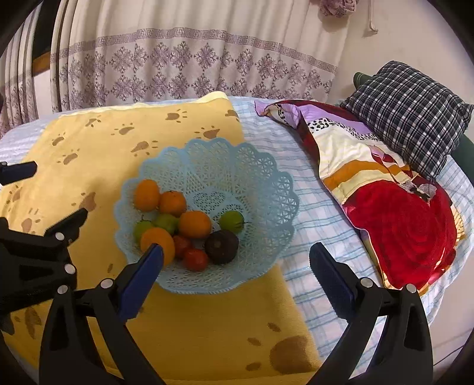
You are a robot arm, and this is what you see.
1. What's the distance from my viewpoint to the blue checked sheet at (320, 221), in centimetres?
The blue checked sheet at (320, 221) is at a depth of 25.5 centimetres.
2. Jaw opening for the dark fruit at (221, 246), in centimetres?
The true width of the dark fruit at (221, 246) is 3.6 centimetres.
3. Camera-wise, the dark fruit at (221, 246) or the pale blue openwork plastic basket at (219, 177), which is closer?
Looking at the dark fruit at (221, 246) and the pale blue openwork plastic basket at (219, 177), the camera sits closer to the dark fruit.
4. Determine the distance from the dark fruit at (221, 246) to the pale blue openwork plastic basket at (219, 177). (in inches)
The Euclidean distance from the dark fruit at (221, 246) to the pale blue openwork plastic basket at (219, 177) measures 4.9 inches.
